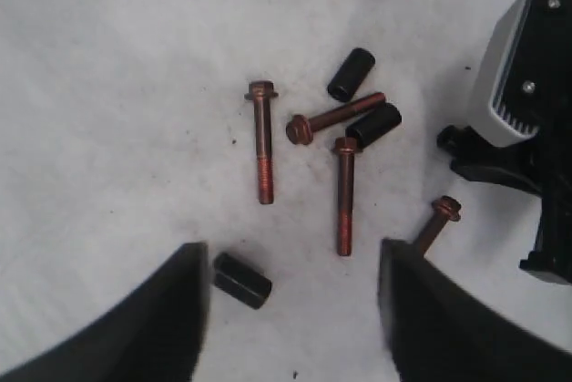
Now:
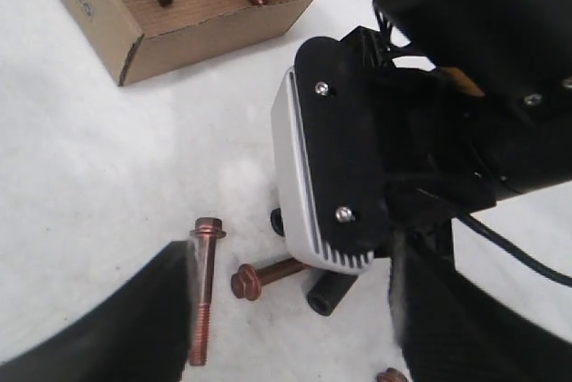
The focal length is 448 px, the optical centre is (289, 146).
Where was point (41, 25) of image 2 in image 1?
out of view
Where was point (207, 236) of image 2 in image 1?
[260, 98]
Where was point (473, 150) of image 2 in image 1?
moved
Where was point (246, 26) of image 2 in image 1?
out of view
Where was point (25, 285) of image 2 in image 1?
[116, 153]
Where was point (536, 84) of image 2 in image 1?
moved
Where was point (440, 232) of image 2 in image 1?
moved
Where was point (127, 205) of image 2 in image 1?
[184, 77]
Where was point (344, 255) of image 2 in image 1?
moved
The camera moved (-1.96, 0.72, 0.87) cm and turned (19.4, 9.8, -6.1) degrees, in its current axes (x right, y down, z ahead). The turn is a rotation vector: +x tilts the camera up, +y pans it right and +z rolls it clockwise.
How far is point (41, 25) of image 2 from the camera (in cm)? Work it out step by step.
Match in image 1: out of view, so can't triangulate
Depth ≈ 26.2 cm
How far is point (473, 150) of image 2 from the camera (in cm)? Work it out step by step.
Match in image 1: it moved, so can't triangulate
Depth ≈ 16.0 cm
